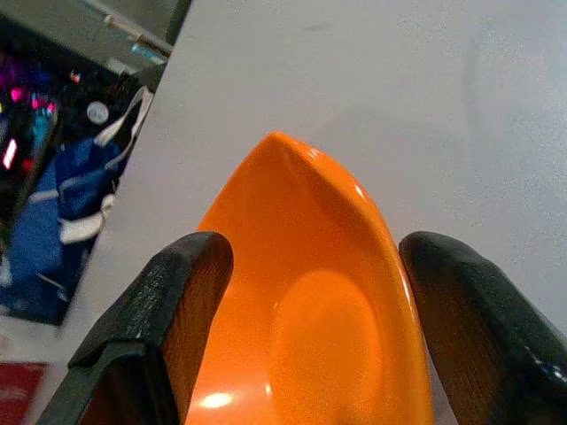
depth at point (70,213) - 690 mm
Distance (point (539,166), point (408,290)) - 75 mm
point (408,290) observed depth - 92 mm
